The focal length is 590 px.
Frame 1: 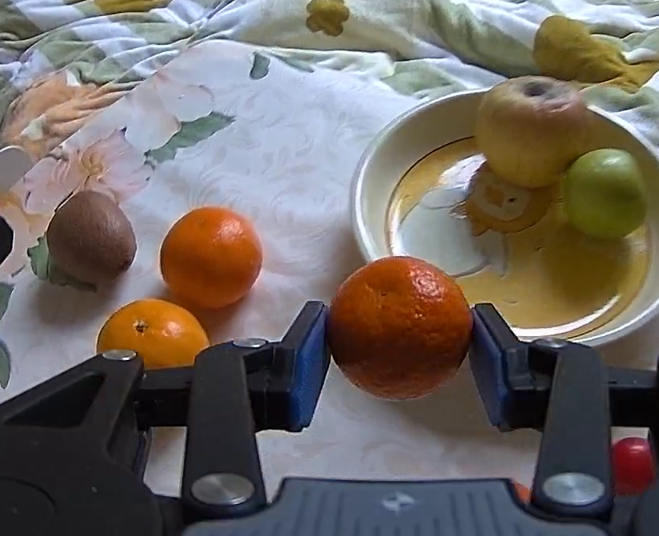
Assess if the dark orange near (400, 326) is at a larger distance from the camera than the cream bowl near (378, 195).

nope

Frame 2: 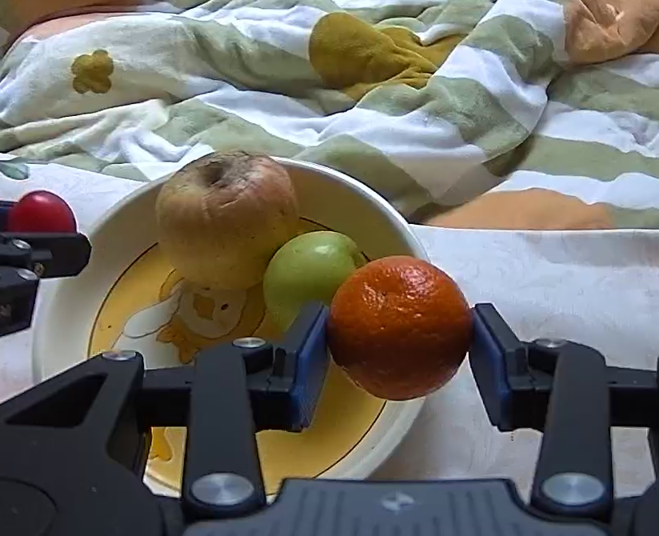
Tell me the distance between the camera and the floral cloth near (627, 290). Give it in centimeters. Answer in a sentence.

The depth of the floral cloth near (627, 290) is 28.6 cm.

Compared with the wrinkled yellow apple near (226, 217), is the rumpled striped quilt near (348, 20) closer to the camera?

nope

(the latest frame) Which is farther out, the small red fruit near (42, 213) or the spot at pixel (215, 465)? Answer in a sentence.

In terms of distance to the camera, between the small red fruit near (42, 213) and the spot at pixel (215, 465) the larger belongs to the small red fruit near (42, 213).

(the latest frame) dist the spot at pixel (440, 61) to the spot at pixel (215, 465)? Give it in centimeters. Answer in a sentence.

The spot at pixel (215, 465) lies at a distance from the spot at pixel (440, 61) of about 65.2 cm.

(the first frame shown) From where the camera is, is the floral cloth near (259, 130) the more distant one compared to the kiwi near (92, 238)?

yep

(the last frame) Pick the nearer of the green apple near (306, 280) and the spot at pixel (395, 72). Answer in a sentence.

Between the green apple near (306, 280) and the spot at pixel (395, 72), the one that comes first in depth is the green apple near (306, 280).

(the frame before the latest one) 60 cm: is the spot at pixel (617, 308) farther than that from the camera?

nope

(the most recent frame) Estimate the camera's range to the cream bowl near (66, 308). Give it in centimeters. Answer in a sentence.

From where the picture was taken, the cream bowl near (66, 308) is about 28.7 cm away.

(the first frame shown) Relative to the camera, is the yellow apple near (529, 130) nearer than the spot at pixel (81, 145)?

yep

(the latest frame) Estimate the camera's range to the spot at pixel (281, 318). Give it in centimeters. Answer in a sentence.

In camera coordinates, the spot at pixel (281, 318) has a depth of 26.0 cm.

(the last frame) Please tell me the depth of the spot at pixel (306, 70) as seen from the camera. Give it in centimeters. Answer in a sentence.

The spot at pixel (306, 70) sits 66.0 cm from the camera.

